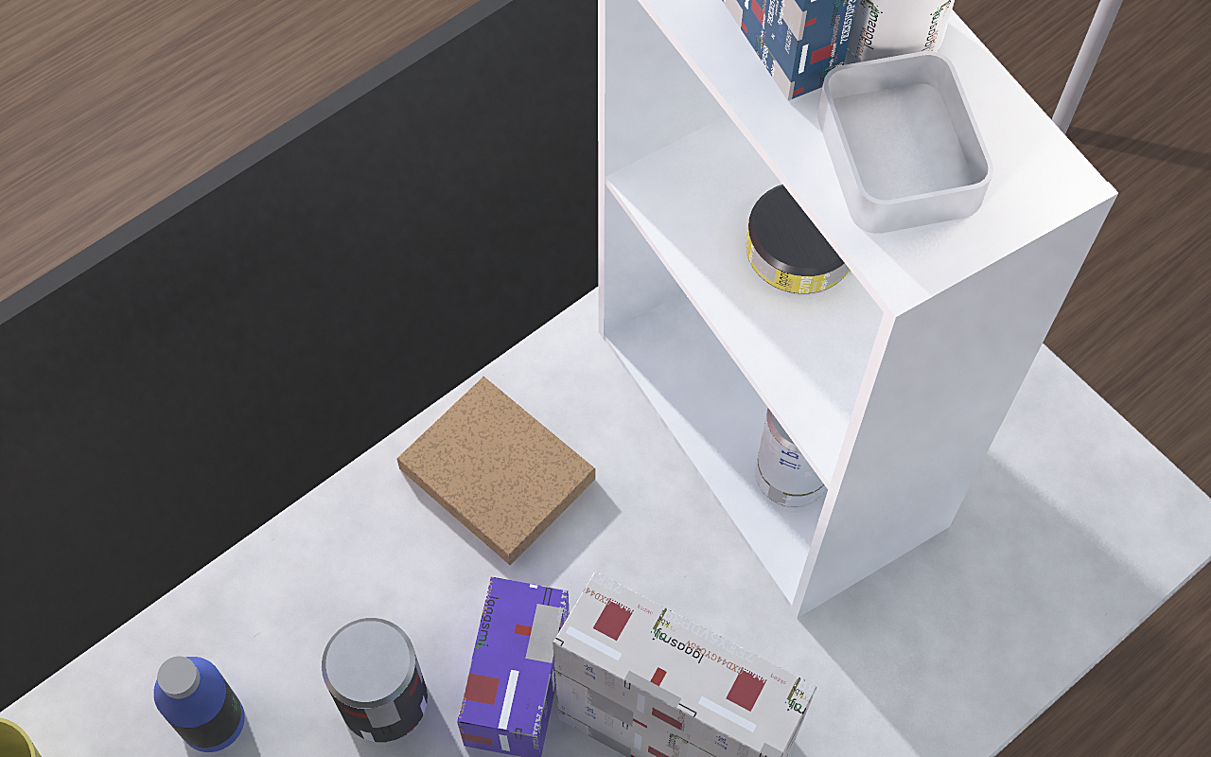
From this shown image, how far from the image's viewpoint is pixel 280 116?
8.362ft

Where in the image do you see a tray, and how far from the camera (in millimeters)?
(903, 142), 992 millimeters

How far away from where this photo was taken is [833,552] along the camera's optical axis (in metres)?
1.298

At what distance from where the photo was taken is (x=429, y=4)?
2.653 meters

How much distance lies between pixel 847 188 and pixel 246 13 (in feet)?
6.194

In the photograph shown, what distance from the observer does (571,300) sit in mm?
2159

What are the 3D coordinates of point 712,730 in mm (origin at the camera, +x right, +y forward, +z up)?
(77, 1164, -252)

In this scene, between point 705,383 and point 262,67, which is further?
point 262,67

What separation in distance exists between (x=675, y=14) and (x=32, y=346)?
723 millimetres

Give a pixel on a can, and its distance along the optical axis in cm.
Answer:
(375, 679), 127.4 cm

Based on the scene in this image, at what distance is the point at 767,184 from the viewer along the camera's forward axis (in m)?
1.295

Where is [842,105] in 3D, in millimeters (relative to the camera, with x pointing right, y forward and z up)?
(146, 1005, 168)

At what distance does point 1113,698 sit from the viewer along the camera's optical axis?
212.6 centimetres

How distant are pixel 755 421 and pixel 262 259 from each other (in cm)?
51.2

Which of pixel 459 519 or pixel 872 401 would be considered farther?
pixel 459 519

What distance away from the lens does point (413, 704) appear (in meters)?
1.322

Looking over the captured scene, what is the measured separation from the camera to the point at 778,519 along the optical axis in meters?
1.446

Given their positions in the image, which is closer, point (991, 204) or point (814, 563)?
point (991, 204)

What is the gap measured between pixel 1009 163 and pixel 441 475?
64.0 cm
